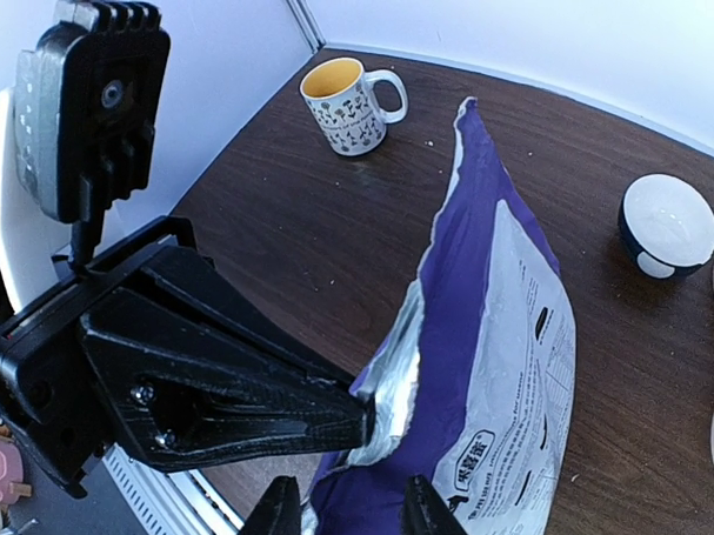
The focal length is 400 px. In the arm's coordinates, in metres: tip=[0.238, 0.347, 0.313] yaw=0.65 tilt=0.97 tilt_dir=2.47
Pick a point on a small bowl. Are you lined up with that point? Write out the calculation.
Small bowl: at (665, 222)
Where the gripper would land, going straight down: (363, 491)
Offset right in the picture ≈ 0.278 m
Offset up in the picture ≈ 0.221 m
Picture right, in the arm's axes = (cos(yaw), sin(yaw)) = (cos(0.65), sin(0.65)) = (0.796, 0.605)
Picture up, in the arm's axes = (-sin(yaw), cos(yaw)) = (-0.605, 0.796)
Move = offset right × picture right + offset up × picture up = 0.278 × (0.796, 0.605) + 0.221 × (-0.605, 0.796) = (0.088, 0.344) m
Goal = tip + move = (0.238, 0.347) + (0.088, 0.344) = (0.326, 0.691) m
Length of the move = √(0.088² + 0.344²) = 0.355 m
Lined up (within 0.02 m)? 0.355 ≥ 0.02, so no
